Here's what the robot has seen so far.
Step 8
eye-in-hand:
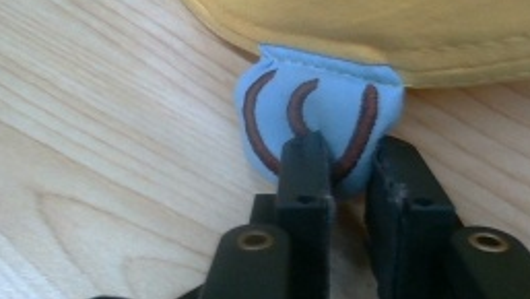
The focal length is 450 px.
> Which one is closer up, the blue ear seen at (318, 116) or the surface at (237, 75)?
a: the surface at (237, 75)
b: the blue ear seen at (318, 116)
b
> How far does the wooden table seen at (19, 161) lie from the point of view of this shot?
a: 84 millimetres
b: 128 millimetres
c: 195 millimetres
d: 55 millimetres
b
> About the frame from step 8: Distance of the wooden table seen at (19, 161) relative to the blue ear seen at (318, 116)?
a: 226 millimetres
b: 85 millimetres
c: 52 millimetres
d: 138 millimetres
b
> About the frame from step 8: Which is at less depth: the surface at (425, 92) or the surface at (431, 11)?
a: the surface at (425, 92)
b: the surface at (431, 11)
b
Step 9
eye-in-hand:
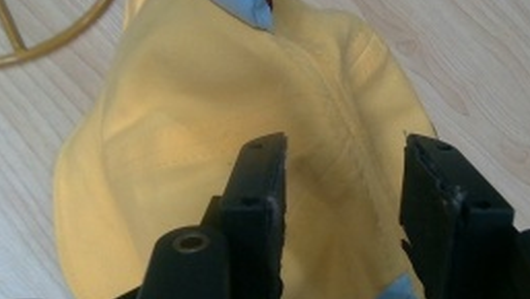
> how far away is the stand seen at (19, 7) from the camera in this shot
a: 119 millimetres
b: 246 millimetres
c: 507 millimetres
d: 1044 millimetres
b
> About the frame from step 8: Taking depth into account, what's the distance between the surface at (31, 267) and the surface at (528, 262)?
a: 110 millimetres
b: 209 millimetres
a
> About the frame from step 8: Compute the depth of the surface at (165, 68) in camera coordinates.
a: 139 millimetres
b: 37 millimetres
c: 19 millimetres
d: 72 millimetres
a
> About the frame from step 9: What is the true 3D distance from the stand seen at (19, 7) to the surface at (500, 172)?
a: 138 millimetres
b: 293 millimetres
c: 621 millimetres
b
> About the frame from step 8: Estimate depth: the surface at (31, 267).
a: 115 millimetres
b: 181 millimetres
a
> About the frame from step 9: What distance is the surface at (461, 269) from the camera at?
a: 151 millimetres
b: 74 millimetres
b
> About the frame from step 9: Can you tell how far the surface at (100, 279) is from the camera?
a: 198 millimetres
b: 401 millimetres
a
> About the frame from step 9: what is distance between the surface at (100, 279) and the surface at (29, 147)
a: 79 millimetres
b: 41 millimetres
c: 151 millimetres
a
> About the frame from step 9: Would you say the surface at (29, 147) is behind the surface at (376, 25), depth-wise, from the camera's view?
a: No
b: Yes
a
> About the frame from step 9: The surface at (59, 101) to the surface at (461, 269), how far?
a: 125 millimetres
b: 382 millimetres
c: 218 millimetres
c
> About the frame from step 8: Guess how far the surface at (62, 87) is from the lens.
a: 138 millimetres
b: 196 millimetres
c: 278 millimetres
a
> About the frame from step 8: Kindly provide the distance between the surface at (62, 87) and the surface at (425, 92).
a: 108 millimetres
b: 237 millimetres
a
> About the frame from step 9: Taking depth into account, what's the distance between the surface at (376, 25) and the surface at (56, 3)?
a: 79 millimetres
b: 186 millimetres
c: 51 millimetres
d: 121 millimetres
b
